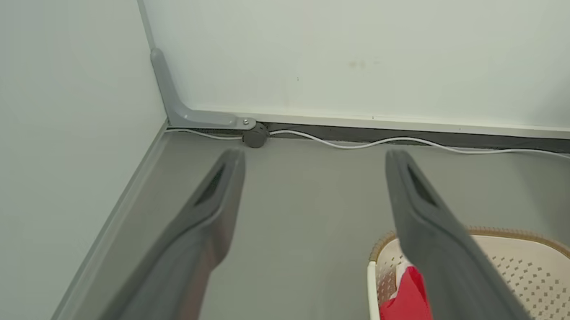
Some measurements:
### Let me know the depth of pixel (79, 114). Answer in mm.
476

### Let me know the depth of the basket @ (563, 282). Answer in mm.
424

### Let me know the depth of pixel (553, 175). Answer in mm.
693

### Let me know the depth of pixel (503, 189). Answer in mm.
668

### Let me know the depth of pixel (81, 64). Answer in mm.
472

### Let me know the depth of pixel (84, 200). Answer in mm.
496

